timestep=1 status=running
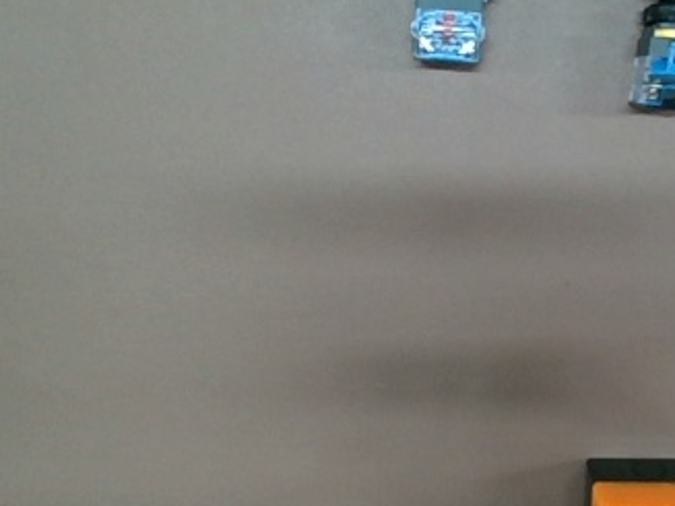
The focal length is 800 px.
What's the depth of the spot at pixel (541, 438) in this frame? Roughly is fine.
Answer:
About 47 centimeters.
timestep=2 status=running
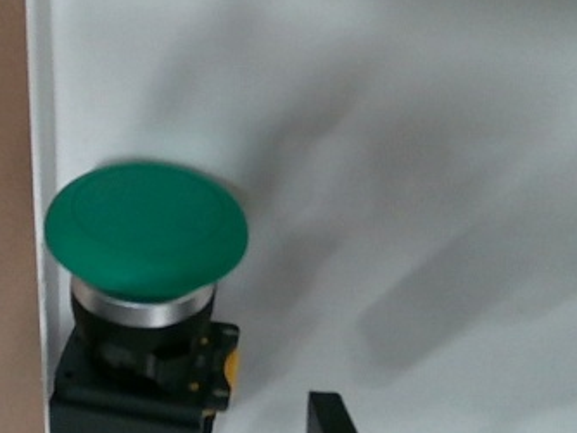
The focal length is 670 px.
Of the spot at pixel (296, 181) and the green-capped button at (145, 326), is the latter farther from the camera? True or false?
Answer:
False.
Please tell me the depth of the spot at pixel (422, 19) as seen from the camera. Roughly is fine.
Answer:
About 17 centimeters.
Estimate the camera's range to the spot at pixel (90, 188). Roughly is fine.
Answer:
About 16 centimeters.
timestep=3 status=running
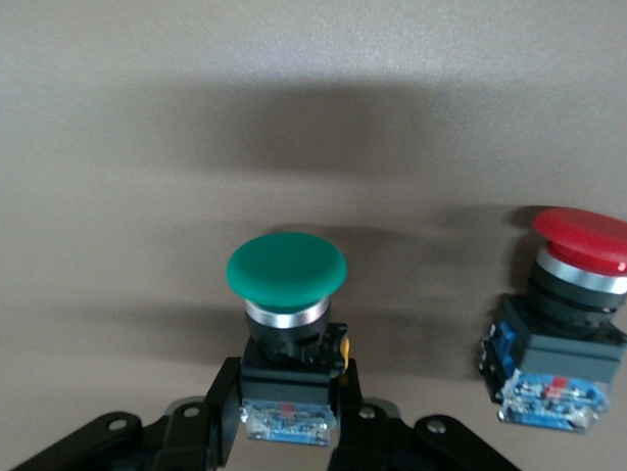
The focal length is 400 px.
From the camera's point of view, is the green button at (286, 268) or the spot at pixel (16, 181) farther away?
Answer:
The spot at pixel (16, 181).
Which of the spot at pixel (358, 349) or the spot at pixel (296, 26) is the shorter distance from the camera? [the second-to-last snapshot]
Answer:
The spot at pixel (296, 26).
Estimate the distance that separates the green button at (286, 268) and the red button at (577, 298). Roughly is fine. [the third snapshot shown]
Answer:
About 10 centimeters.
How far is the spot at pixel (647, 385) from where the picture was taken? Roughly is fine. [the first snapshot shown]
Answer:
About 45 centimeters.
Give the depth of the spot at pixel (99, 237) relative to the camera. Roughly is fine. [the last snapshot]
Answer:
About 17 centimeters.
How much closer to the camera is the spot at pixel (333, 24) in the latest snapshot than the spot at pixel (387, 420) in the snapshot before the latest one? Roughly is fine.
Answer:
9 centimeters.
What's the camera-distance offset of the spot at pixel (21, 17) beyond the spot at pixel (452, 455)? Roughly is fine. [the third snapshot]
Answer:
About 5 centimeters.
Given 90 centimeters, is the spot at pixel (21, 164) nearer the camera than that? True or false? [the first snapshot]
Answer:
True.
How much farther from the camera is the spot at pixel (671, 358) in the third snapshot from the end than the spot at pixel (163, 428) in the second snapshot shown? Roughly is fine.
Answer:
27 centimeters.
